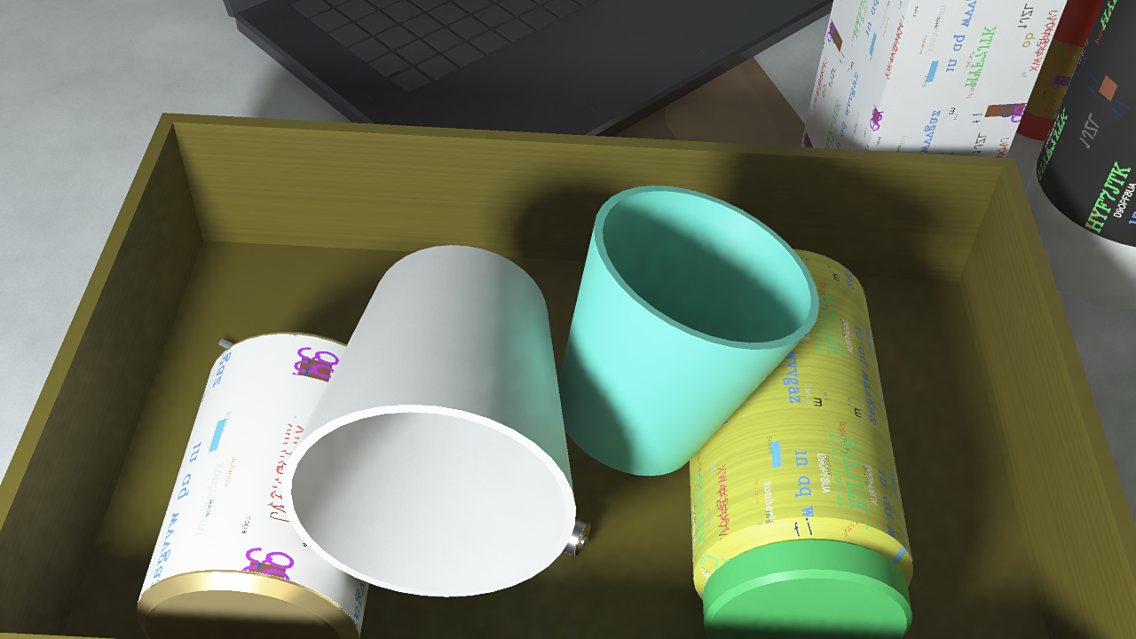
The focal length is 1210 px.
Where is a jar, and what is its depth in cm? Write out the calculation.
Pixel: (806, 492)
Edge pixels: (699, 449), (890, 442)
Apparent span = √((890 - 699)² + (449 - 442)²) = 191 px
Physical span ≈ 6.9 cm
Distance = focal length × physical span / apparent span = 1210 × 6.9 / 191 = 43.7 cm
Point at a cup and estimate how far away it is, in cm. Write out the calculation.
Pixel: (437, 469)
Edge pixels: (384, 587), (538, 287)
Apparent span = √((538 - 384)² + (587 - 287)²) = 337 px
Physical span ≈ 11.5 cm
Distance = focal length × physical span / apparent span = 1210 × 11.5 / 337 = 41.3 cm
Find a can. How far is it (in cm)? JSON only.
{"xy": [240, 514], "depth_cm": 39.4}
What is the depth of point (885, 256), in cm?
57.6
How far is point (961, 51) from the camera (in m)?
0.511
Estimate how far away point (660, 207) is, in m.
0.428
